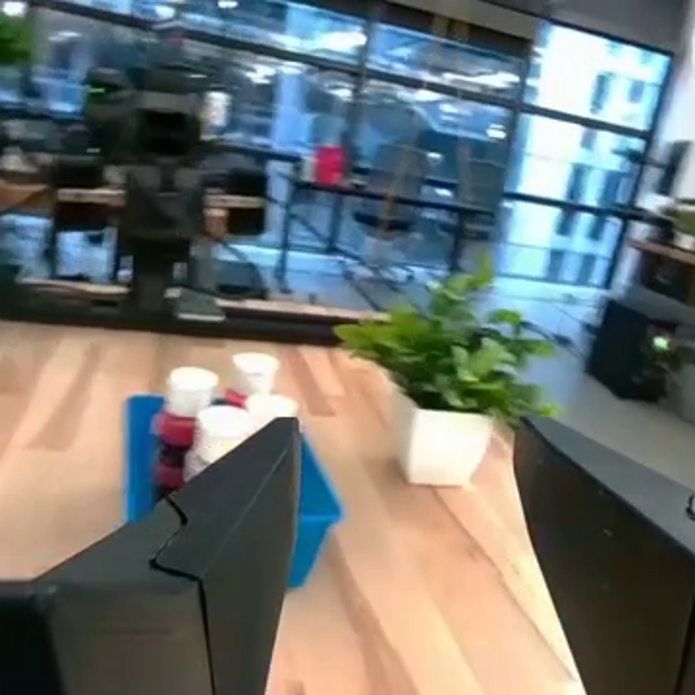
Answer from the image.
Query: Tell the distance of the fingers tips to the blue basket located at (319, 512). No need to be exact. Write numbers in words.
Result: twenty-seven centimetres
